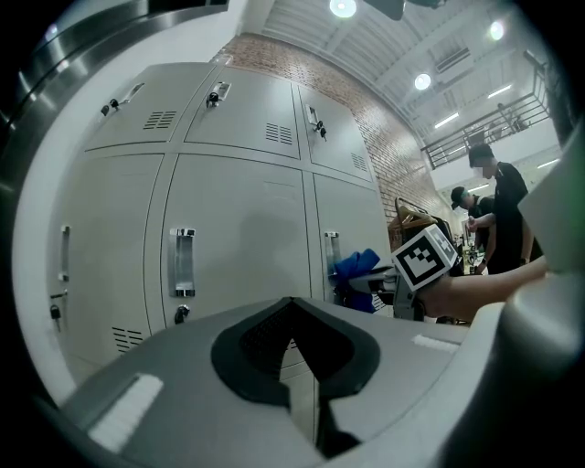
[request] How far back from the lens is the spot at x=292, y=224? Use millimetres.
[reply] 269
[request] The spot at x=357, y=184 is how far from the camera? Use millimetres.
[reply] 392
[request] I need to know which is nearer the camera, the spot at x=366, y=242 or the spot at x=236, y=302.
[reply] spot at x=236, y=302
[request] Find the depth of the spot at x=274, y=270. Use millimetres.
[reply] 238
